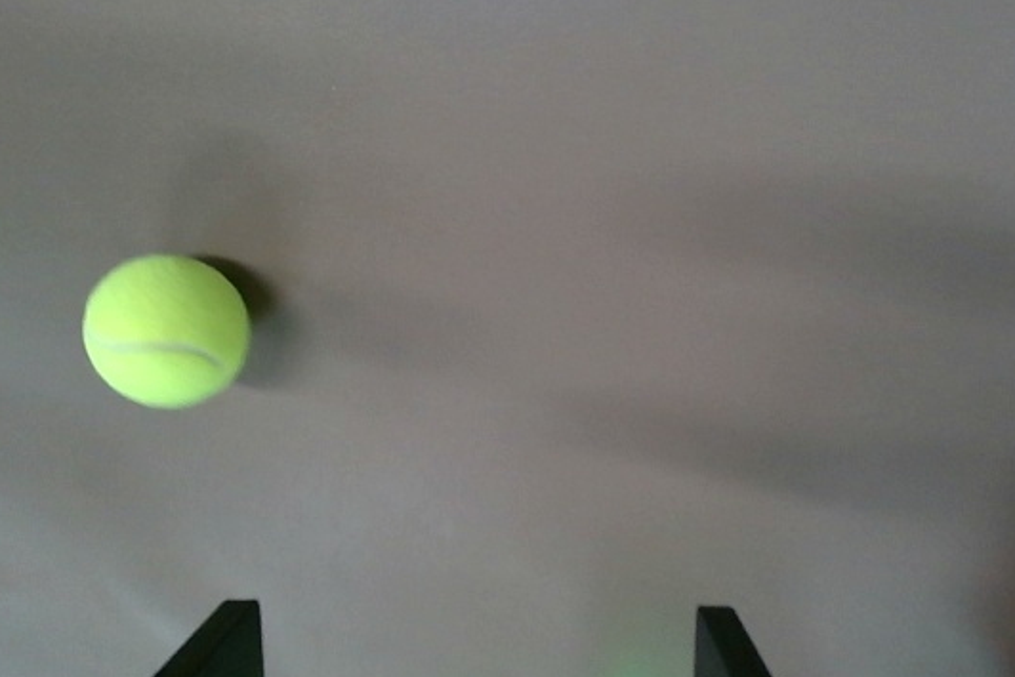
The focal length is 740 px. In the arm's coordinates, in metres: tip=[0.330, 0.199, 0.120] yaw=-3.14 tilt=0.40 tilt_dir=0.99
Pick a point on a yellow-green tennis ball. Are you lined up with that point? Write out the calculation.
Yellow-green tennis ball: pixel (166, 321)
Going straight down, the gripper lands at: (577, 367)
Offset right in the picture ~ -0.132 m
Offset up in the picture ~ 0.028 m
Picture right, in the arm's axes = (cos(yaw), sin(yaw)) = (cos(-3.14), sin(-3.14)) = (-1.000, -0.002)
Picture up, in the arm's axes = (-sin(yaw), cos(yaw)) = (0.002, -1.000)
Move = offset right * picture right + offset up * picture up = -0.132 * (-1.000, -0.002) + 0.028 * (0.002, -1.000) = (0.132, -0.028) m
Target = tip + move = (0.330, 0.199) + (0.132, -0.028) = (0.462, 0.171) m
Length of the move = sqrt(0.132**2 + (-0.028)**2) = 0.135 m
Lined up (within 0.02 m)? 0.135 >= 0.02, so no
